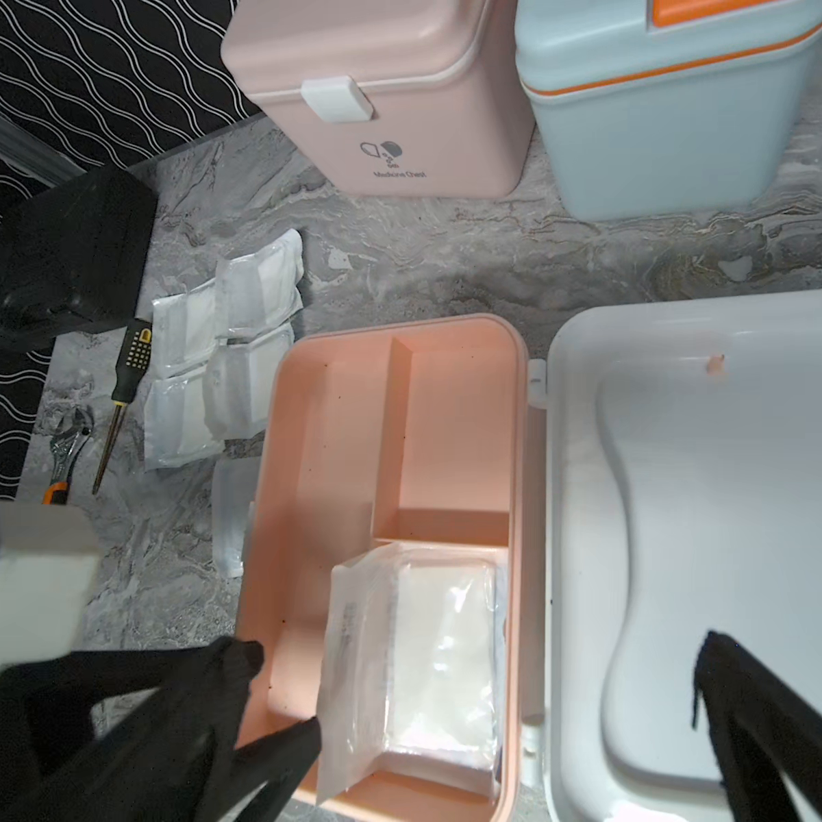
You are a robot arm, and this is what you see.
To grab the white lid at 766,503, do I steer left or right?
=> right
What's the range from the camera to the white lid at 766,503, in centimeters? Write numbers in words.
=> twenty-one centimetres
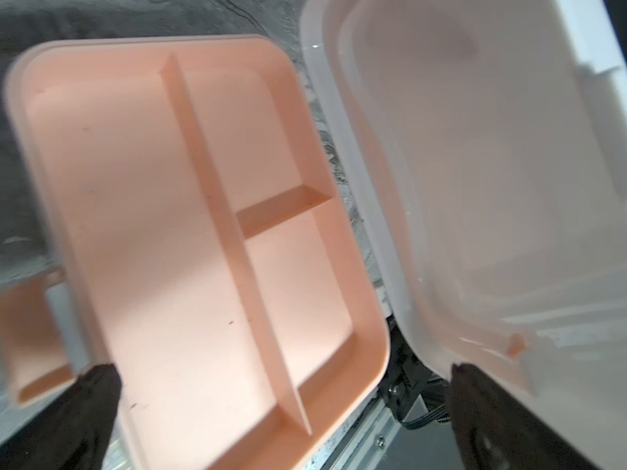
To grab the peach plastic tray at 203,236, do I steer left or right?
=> left
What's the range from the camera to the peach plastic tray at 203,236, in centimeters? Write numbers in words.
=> twenty centimetres
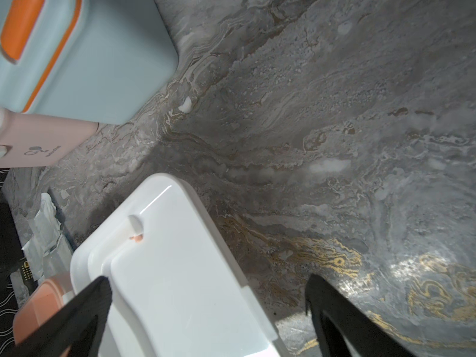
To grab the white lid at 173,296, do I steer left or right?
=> left
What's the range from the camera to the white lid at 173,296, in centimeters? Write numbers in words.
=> nineteen centimetres
